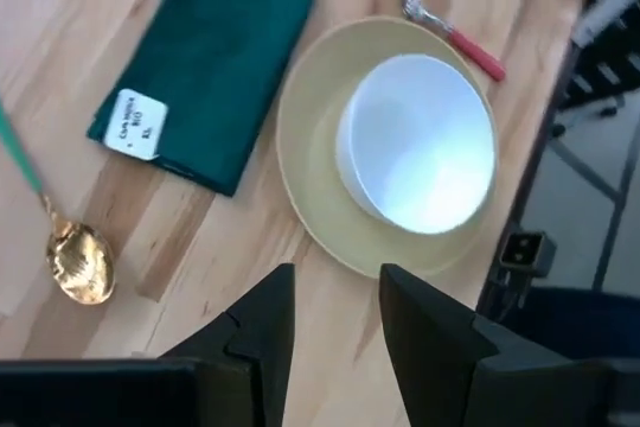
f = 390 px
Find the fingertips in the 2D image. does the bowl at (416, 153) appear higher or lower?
Higher.
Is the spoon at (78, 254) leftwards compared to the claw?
Yes.
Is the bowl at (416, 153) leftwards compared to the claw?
No.
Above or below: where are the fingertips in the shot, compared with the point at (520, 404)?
Above.
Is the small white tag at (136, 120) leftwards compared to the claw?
Yes.
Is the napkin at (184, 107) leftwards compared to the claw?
Yes.
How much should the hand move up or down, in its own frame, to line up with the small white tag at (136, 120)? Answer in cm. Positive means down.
-2.5
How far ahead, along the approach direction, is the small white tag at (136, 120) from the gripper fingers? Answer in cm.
20.8
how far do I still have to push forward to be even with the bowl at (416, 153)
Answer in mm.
306
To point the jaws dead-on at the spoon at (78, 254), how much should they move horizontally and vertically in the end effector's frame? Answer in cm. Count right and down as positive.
[-17.9, 6.5]
